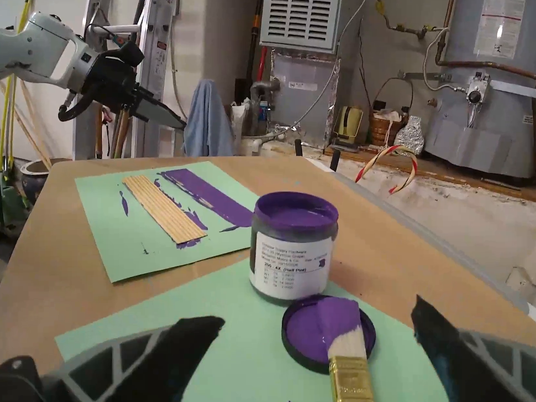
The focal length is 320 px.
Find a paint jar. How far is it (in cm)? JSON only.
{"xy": [291, 263], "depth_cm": 24.5}
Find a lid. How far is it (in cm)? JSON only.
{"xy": [300, 321], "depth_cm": 24.7}
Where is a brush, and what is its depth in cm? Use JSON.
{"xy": [340, 326], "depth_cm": 22.5}
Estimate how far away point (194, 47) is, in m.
1.428
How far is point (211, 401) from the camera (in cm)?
18.2
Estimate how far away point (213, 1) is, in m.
1.368
